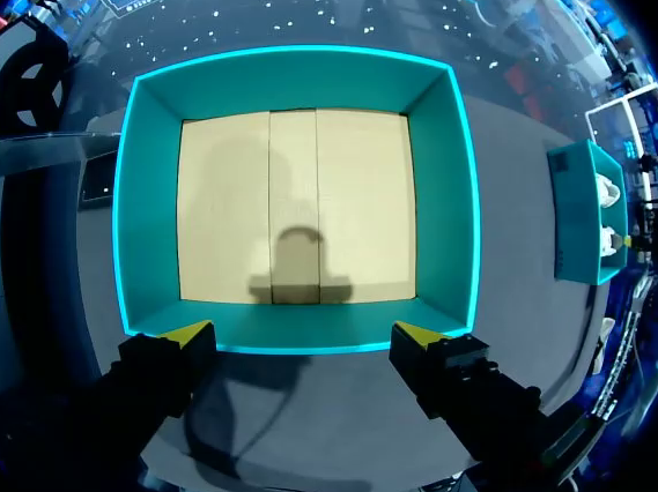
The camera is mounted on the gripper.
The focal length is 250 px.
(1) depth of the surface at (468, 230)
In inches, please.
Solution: Approximately 8.7 in.
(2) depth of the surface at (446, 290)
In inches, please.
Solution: Approximately 10.4 in.
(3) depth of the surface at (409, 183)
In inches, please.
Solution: Approximately 13.4 in.
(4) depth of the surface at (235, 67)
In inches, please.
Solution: Approximately 7.8 in.
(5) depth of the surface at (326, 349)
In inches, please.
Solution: Approximately 7.9 in.
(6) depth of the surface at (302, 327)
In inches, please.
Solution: Approximately 9.8 in.
